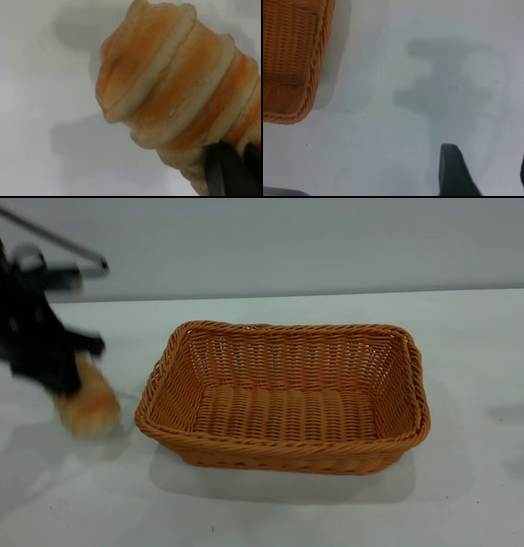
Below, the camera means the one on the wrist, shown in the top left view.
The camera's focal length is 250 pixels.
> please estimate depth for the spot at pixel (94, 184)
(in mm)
Around 209 mm.
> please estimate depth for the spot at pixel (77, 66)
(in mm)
Around 186 mm.
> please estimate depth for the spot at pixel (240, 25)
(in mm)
Around 190 mm.
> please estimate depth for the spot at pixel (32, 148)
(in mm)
Around 197 mm.
